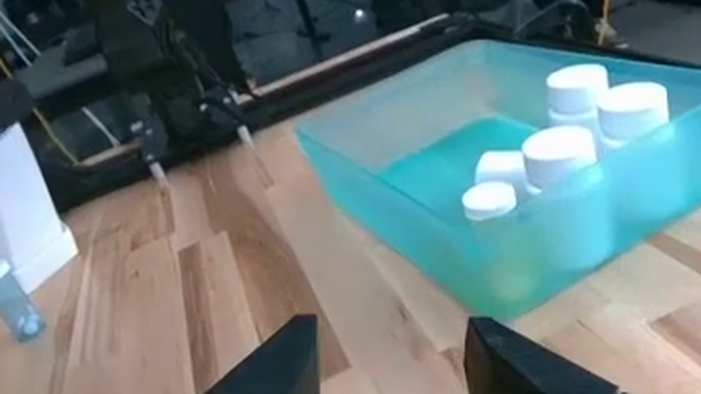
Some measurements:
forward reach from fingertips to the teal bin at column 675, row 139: 9 in
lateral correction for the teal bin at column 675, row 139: right
